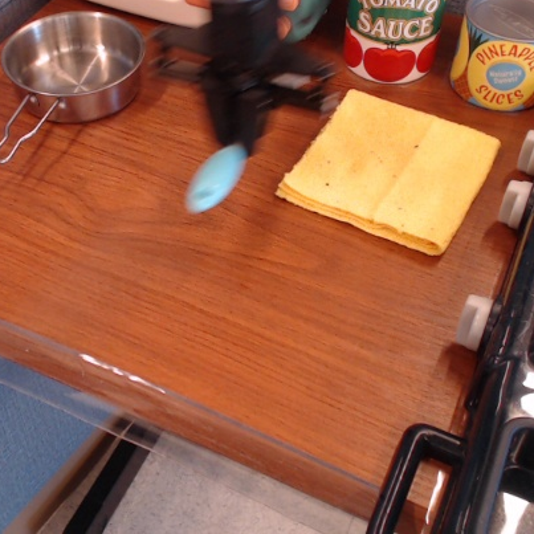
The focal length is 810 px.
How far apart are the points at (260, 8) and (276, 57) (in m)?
0.036
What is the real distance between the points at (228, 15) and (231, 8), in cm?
0.4
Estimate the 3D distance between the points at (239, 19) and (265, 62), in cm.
2.9
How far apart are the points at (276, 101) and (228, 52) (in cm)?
4.0
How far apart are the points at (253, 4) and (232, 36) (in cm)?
2.4
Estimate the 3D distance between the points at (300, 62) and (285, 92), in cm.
1.9
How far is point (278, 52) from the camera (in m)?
0.421
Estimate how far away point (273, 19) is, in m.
0.412
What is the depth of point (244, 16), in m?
0.395
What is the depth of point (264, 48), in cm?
41.1
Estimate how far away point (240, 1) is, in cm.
38.0
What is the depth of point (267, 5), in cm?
39.5
